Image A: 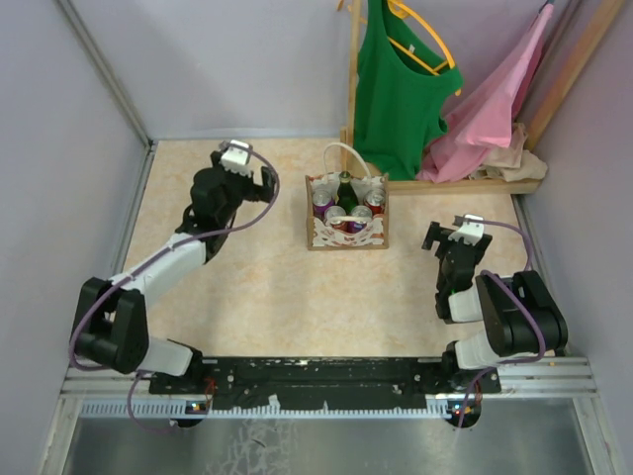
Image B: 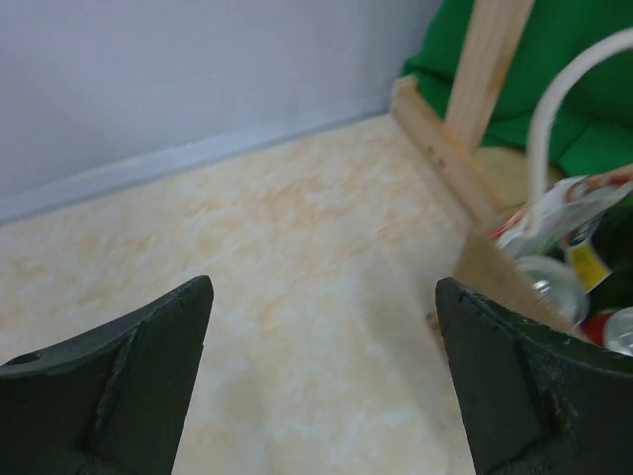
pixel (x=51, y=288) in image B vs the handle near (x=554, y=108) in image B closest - the handle near (x=554, y=108) in image B
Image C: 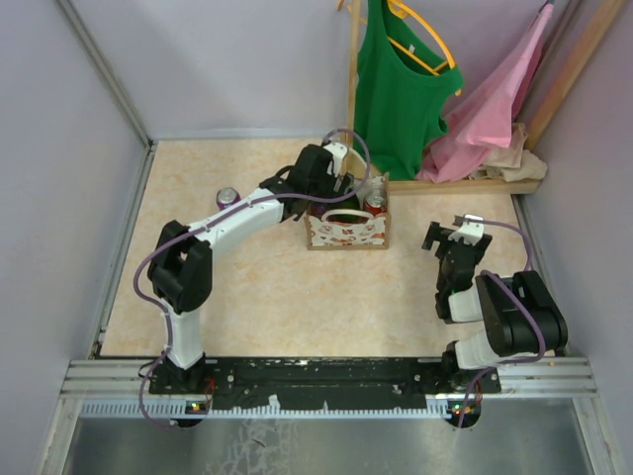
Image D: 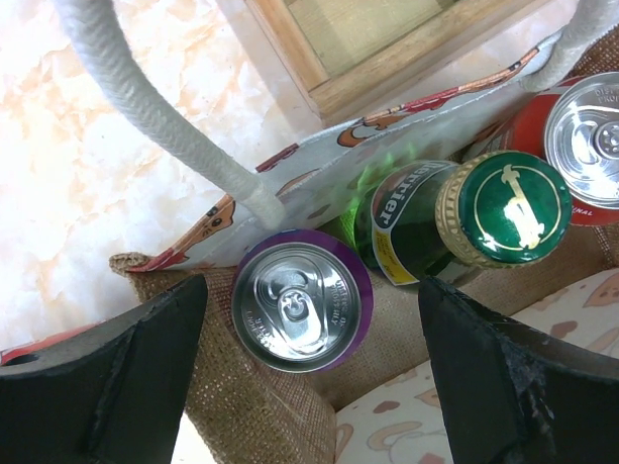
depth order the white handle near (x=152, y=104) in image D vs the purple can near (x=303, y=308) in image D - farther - the purple can
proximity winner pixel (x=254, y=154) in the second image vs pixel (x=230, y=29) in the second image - pixel (x=230, y=29) in the second image
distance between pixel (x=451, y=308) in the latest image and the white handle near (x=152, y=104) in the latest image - 0.094 metres
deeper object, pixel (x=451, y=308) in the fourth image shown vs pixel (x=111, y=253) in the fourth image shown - pixel (x=111, y=253) in the fourth image shown
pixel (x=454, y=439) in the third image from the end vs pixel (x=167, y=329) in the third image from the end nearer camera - pixel (x=167, y=329) in the third image from the end
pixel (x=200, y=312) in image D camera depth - 0.145 metres
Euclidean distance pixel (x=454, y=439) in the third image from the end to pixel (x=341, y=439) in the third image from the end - 0.091 metres
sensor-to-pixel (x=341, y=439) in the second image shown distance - 0.313 metres
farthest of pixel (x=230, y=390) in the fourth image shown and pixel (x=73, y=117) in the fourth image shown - pixel (x=73, y=117) in the fourth image shown
